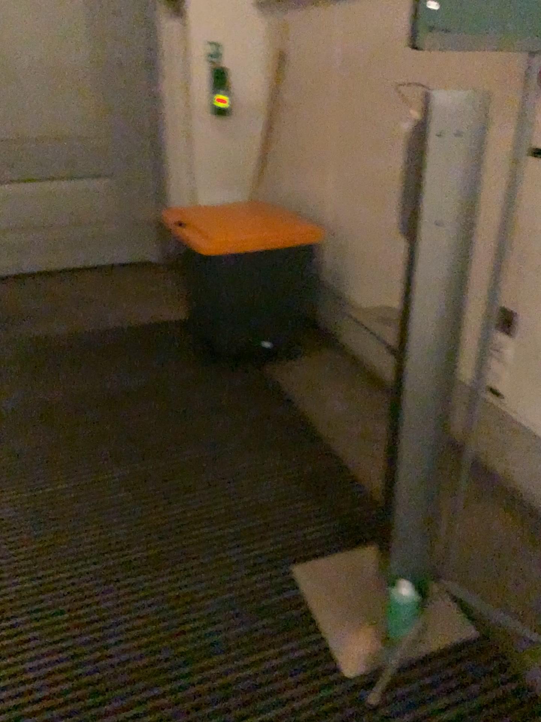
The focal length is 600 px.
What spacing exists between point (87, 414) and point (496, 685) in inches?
71.4

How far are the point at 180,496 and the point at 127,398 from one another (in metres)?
0.75

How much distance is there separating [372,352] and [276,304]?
1.83ft

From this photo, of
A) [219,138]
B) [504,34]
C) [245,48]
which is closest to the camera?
[504,34]

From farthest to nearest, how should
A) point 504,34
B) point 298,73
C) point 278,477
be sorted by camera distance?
point 298,73, point 278,477, point 504,34

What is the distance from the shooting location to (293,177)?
128 inches

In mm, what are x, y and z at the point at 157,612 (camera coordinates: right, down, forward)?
(-308, 715, 1671)

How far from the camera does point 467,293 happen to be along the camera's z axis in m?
2.06

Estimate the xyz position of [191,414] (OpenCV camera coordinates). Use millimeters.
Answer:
(-334, 264, 2596)

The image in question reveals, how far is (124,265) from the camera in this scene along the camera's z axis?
4.57 metres

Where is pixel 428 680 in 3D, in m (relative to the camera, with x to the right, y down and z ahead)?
(0.40, 0.81, 1.50)

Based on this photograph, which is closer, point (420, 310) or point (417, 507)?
point (420, 310)

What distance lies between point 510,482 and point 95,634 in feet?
4.66

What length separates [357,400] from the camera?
2723mm

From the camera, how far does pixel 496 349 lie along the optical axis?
6.70 feet

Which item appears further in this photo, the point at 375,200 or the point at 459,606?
the point at 375,200

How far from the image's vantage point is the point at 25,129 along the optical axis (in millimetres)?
4066

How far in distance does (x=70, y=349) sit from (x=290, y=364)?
1149 millimetres

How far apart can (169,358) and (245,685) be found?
1.84 metres

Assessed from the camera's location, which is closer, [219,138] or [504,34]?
[504,34]

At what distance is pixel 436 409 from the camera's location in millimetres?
1480

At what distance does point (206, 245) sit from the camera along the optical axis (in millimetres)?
2662

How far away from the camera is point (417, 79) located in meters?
2.18
